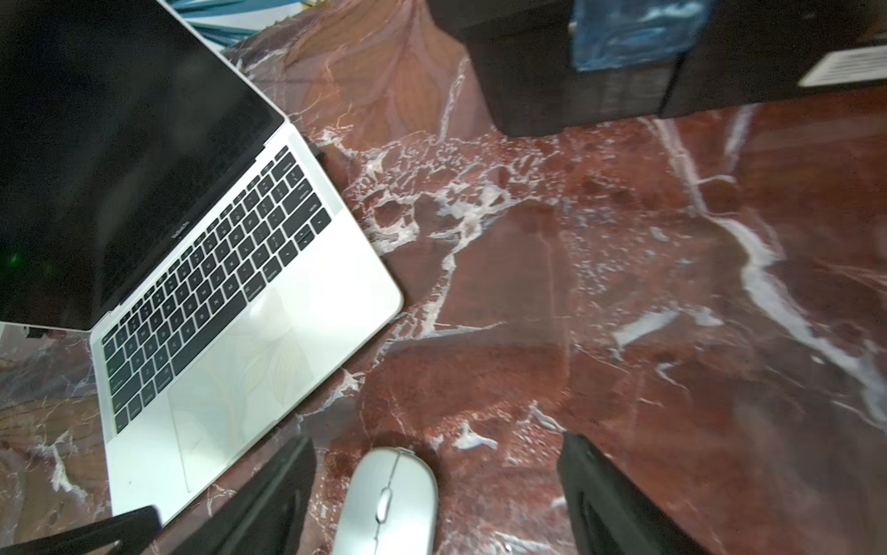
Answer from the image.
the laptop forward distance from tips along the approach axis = 0.226 metres
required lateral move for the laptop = left
